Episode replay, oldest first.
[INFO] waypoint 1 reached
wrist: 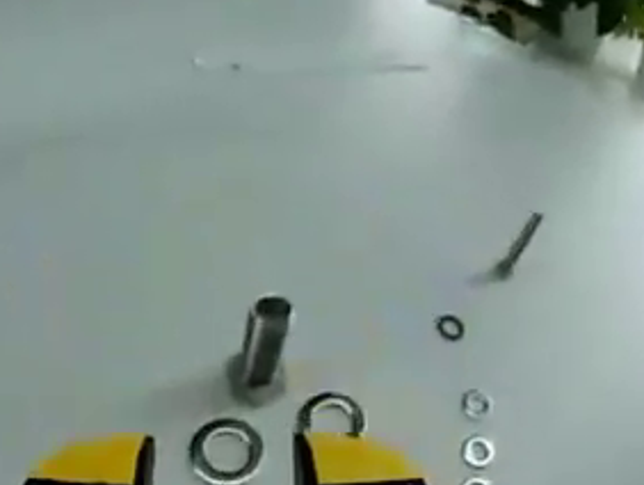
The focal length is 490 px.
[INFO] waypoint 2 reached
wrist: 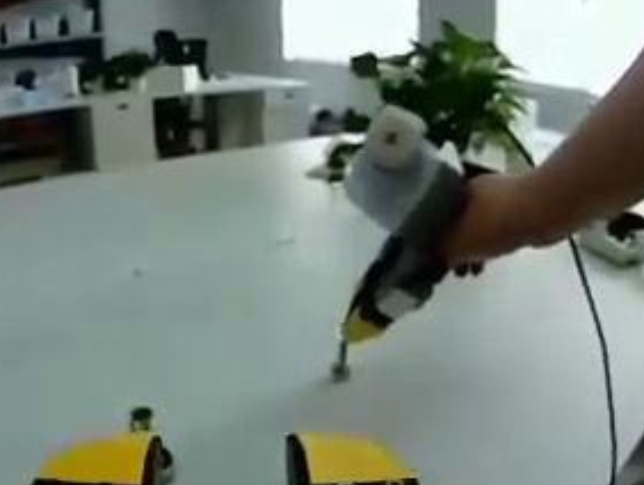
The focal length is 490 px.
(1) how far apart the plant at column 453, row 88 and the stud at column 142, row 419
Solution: approximately 92 cm
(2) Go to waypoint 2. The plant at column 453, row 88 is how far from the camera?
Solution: approximately 99 cm
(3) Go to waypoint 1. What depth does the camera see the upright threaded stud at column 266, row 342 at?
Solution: approximately 20 cm
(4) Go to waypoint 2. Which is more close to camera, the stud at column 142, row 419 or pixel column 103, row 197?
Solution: the stud at column 142, row 419
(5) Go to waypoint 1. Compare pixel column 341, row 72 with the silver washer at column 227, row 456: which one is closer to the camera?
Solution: the silver washer at column 227, row 456
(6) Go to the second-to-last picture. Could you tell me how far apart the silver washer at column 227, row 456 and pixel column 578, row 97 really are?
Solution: approximately 71 cm
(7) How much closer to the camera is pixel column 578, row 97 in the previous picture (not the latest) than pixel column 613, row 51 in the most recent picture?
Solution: 138 cm
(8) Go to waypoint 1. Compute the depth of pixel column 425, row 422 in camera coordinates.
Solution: approximately 25 cm
